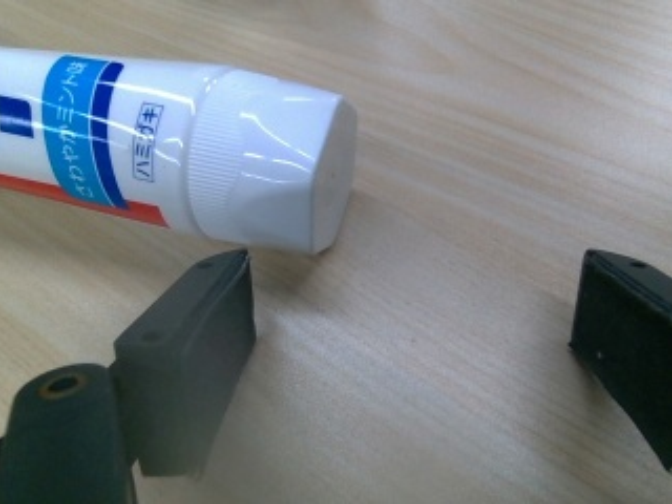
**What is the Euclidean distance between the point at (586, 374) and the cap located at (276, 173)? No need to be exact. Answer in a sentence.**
In the real scene, the point at (586, 374) and the cap located at (276, 173) are separated by 81 millimeters, point to point.

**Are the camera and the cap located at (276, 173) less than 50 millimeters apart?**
no

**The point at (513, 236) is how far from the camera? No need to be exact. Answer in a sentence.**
The point at (513, 236) lies at roughly 117 millimeters from the camera.

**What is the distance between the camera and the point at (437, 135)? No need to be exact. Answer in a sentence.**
From where the picture was taken, the point at (437, 135) is about 135 millimeters away.

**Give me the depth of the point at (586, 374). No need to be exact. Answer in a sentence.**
The point at (586, 374) lies at roughly 99 millimeters from the camera.

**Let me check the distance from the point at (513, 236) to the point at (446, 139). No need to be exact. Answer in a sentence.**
The distance from the point at (513, 236) to the point at (446, 139) is 36 millimeters.

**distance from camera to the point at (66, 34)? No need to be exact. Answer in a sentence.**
Relative to the camera, the point at (66, 34) sits at a depth of 170 millimeters.

